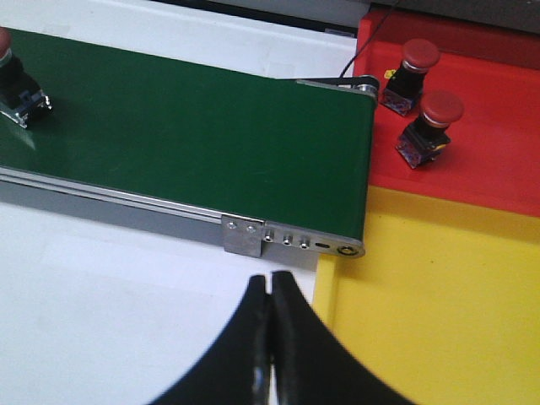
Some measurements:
**Would a robot that believes the metal bracket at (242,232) is further right than the red button at (420,52) in this view be mistaken?**
yes

**To slide the red button at (420,52) toward the centre of the photo, which side of it should I push, left or right?**
right

**To lose sight of the yellow tray at (437,308) as quickly as possible by panning, which way should the camera go, left or right?**
left

